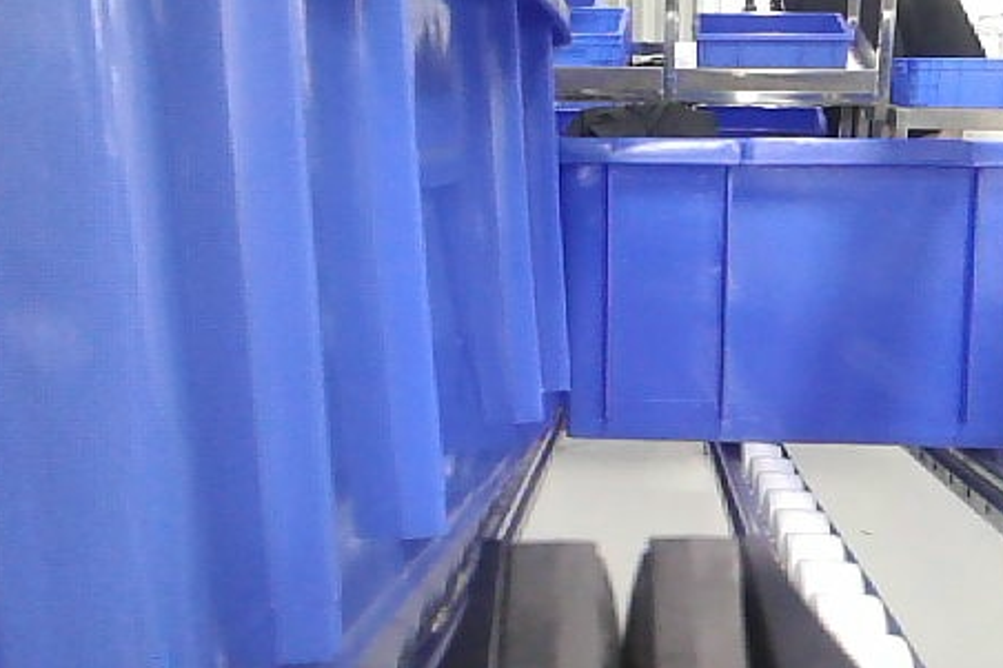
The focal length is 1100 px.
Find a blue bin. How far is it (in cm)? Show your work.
Location: (930, 294)
Endpoints: (867, 140), (867, 440)
Span in pixels = 440 - 140 = 300 px
Physical span ≈ 17.1 cm
Depth = focal length * physical span / span in pixels = 1100 * 17.1 / 300 = 62.7 cm
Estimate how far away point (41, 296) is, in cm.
16.6
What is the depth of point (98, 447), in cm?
16.9
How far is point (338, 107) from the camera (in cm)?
24.2
